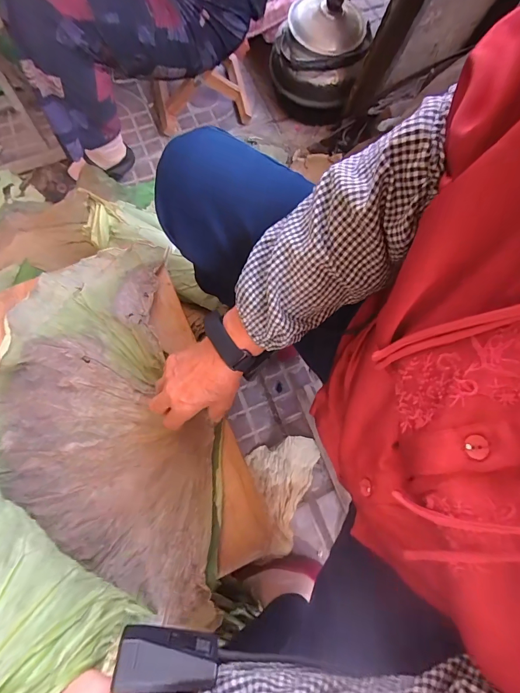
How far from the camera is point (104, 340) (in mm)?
531

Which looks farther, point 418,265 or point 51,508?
point 51,508

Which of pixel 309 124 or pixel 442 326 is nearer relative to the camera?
pixel 442 326

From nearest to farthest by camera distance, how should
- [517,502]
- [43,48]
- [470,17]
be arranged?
[517,502]
[43,48]
[470,17]

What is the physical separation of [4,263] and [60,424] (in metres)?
0.52

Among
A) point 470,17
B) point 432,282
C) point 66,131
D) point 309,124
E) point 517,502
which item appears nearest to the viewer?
point 517,502

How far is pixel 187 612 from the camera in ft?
1.48

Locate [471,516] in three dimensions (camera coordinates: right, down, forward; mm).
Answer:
(117, 94, 193)

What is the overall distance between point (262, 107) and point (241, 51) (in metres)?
0.14

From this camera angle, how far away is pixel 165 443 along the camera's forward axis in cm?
49.7

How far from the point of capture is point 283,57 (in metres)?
0.86

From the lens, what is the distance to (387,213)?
0.29m

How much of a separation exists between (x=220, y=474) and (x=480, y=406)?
1.193 ft

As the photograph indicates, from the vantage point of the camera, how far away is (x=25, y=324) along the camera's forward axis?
1.746 ft

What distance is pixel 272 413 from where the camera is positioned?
776 millimetres

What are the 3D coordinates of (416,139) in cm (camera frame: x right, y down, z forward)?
(11.1, -14.7, 24.9)

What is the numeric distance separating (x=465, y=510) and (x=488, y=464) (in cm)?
3.0

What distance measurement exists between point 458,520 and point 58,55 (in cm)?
80.0

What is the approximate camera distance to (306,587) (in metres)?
0.57

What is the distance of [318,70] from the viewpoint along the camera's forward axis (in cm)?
85.3

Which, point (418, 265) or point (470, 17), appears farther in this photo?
point (470, 17)

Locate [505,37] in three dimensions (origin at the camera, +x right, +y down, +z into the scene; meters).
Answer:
(0.141, -0.177, 0.198)

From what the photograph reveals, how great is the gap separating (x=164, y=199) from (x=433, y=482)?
15.01 inches
